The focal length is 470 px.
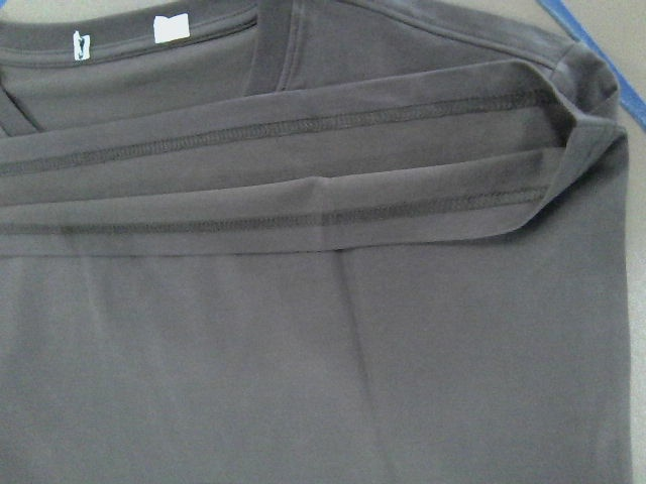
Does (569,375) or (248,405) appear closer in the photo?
(569,375)

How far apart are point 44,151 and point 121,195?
0.176ft

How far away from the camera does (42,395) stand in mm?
296

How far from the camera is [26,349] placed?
0.959ft

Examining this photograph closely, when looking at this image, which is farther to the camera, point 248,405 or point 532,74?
point 248,405

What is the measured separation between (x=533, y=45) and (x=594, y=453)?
0.682ft

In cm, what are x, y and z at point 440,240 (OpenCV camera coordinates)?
(6.0, 0.0, 24.0)

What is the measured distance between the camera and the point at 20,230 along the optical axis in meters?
0.280

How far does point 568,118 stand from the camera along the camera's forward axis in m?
0.219

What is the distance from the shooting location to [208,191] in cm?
25.7

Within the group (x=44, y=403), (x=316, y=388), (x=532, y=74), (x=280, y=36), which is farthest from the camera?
(x=44, y=403)

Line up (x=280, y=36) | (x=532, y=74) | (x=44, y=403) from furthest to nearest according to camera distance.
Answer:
(x=44, y=403), (x=280, y=36), (x=532, y=74)

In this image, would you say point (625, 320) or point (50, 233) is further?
point (50, 233)

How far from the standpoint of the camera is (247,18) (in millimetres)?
240

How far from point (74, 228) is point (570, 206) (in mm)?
271

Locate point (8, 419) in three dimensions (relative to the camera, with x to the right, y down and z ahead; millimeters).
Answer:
(-206, 117, 303)

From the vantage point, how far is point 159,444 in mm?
285

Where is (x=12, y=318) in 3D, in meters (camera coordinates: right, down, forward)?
(-0.195, 0.049, 0.291)

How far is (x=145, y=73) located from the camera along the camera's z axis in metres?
0.254

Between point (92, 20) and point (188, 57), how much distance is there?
59 mm

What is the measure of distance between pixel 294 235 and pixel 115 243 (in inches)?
4.18

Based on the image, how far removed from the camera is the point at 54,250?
278 mm

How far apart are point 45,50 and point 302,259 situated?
0.185 metres
